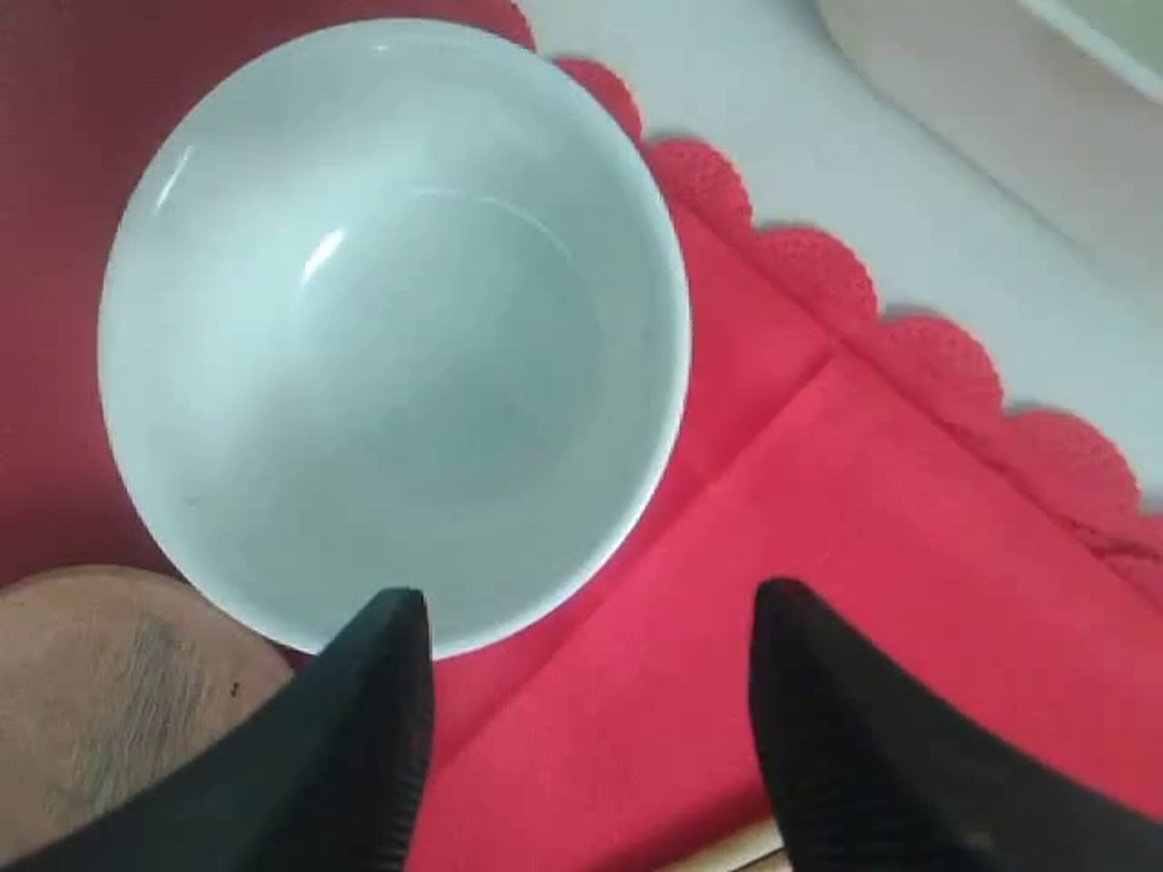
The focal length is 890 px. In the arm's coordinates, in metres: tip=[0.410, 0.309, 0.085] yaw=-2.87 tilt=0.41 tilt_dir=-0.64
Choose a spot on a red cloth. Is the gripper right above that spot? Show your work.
Red cloth: at (849, 455)
Where the gripper would land: (681, 526)
Offset right in the picture ~ 0.038 m
Offset up in the picture ~ 0.018 m
Picture right, in the arm's axes = (cos(yaw), sin(yaw)) = (cos(-2.87), sin(-2.87)) = (-0.963, -0.268)
Picture up, in the arm's axes = (-sin(yaw), cos(yaw)) = (0.268, -0.963)
Move = offset right * picture right + offset up * picture up = 0.038 * (-0.963, -0.268) + 0.018 * (0.268, -0.963) = (-0.032, -0.028) m
Target = tip + move = (0.410, 0.309) + (-0.032, -0.028) = (0.378, 0.281) m
Distance to move = sqrt((-0.032)**2 + (-0.028)**2) = 0.043 m
Lined up (within 0.02 m)? 0.043 >= 0.02, so no
